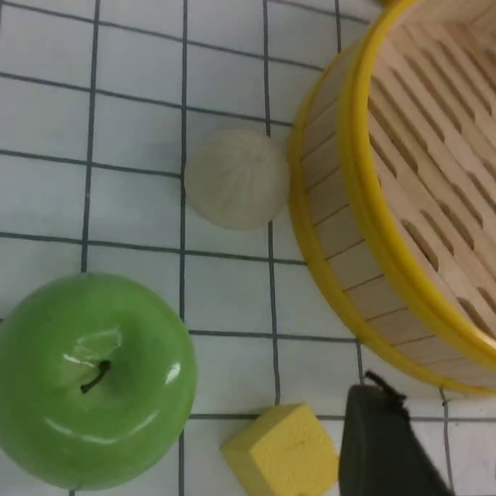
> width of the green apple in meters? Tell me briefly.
Edge to edge, the green apple spans 0.075 m.
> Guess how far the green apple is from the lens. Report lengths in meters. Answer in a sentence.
Judging by eye, the green apple is 0.220 m from the camera.
